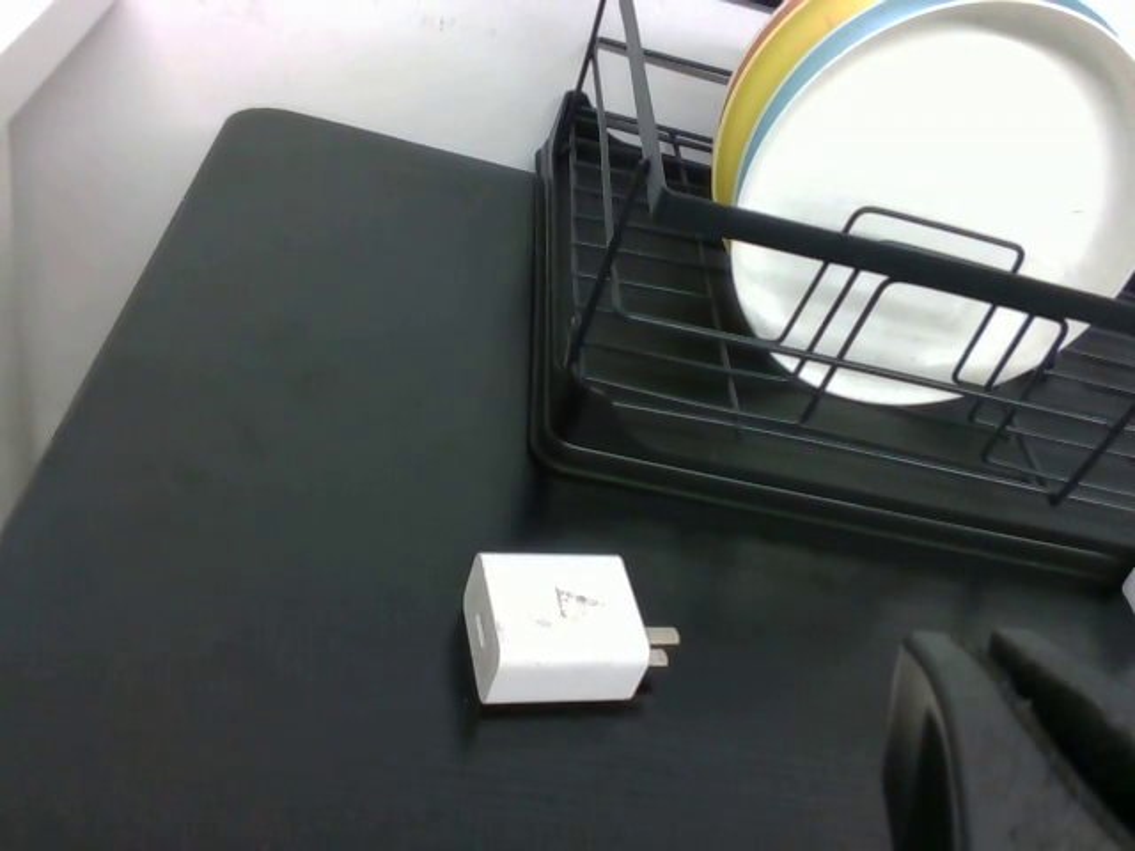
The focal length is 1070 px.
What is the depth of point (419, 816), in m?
0.324
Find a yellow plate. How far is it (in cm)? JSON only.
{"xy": [763, 75], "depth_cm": 49.5}
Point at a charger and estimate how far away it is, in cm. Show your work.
Position in the image: (554, 621)
Edge pixels: (467, 628), (671, 628)
Size in pixels = 671 − 467 = 204 px
Real size ≈ 7.3 cm
Depth = focal length × real size / size in pixels = 1070 × 7.3 / 204 = 38.3 cm
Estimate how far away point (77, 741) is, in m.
0.313
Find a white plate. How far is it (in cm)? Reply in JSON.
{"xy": [979, 116], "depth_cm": 48.3}
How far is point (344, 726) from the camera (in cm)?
34.0
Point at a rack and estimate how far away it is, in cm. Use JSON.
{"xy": [657, 390], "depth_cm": 49.7}
